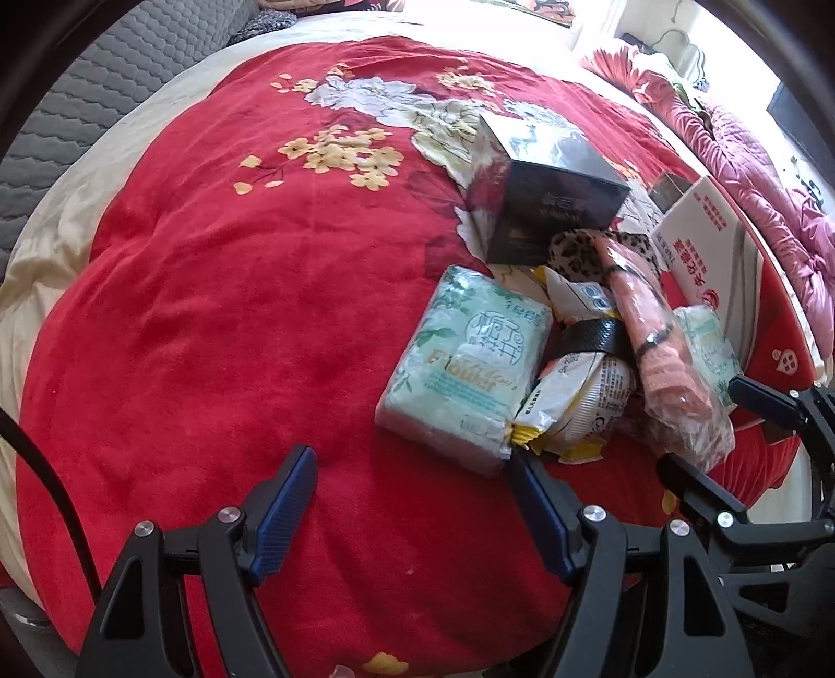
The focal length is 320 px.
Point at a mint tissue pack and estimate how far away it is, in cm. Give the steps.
Pixel: (459, 385)
Opposite edges: (411, 340), (526, 396)
Size in the image = sqrt((526 - 411)^2 + (396 - 340)^2) = 128 px
Actual size ≈ 4.8 cm
Distance from the camera = focal length * actual size / size in the image = 320 * 4.8 / 128 = 12.0 cm
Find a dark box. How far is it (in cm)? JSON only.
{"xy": [540, 182], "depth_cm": 13.1}
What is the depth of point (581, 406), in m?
0.106
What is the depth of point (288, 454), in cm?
10.2
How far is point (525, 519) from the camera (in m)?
0.092
